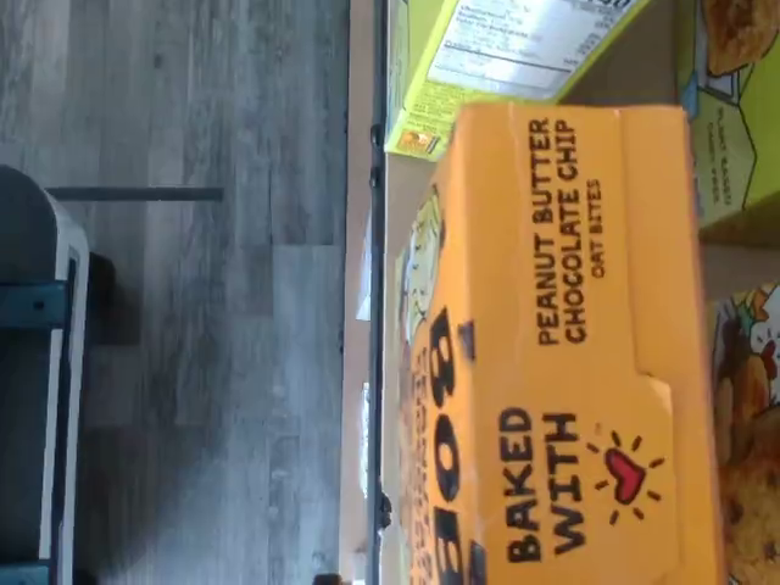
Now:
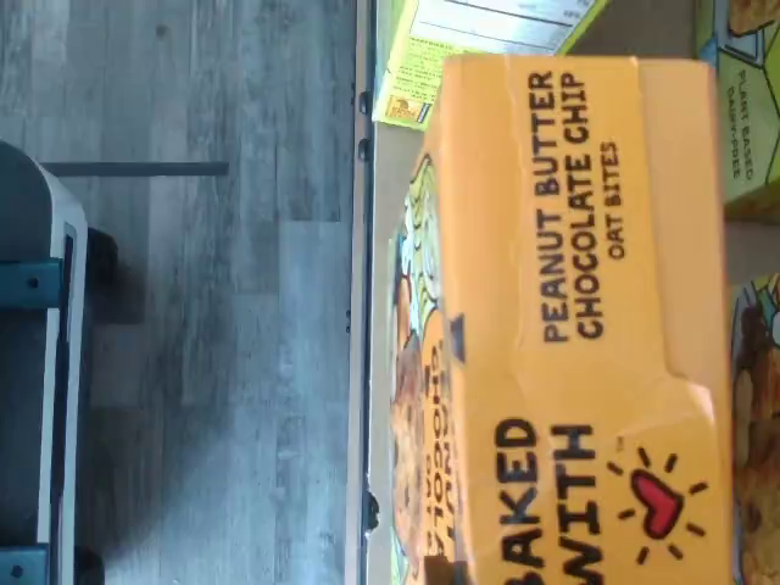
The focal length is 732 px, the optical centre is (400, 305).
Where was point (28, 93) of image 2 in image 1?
[27, 119]
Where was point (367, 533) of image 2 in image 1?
[380, 531]
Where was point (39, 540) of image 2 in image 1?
[41, 556]
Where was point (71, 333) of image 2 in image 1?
[72, 353]
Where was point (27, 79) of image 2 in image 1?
[26, 106]
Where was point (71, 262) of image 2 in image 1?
[74, 284]
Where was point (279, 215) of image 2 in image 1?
[273, 239]
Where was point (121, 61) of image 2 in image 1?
[119, 89]
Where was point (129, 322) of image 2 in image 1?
[125, 344]
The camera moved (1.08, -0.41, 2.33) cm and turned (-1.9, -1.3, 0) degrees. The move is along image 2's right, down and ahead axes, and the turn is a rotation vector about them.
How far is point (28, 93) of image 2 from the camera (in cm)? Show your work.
Match in image 1: (27, 119)
Lens distortion: small
Corrected for the turn = (27, 119) rotated by (1.9, 1.3, 0) degrees = (44, 95)
Disparity in x = 44 - 28 = 16 px
Pixels from centre = 44 - 400 = -356 px
Depth = (focal length * move right - pixels from centre * move ahead) / disparity = (732 * 1.08 - (-356) * 2.33) / 16 = (790.56 - (-829.48)) / 16 = 1620.04 / 16 = 101.3 cm
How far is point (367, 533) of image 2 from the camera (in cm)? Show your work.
Match in image 1: (380, 531)
Lens distortion: small
Corrected for the turn = (380, 531) rotated by (1.9, 1.3, 0) degrees = (397, 505)
Disparity in x = 397 - 367 = 30 px
Pixels from centre = 397 - 400 = -3 px
Depth = (focal length * move right - pixels from centre * move ahead) / disparity = (732 * 1.08 - (-3) * 2.33) / 30 = (790.56 - (-6.99)) / 30 = 797.55 / 30 = 26.6 cm
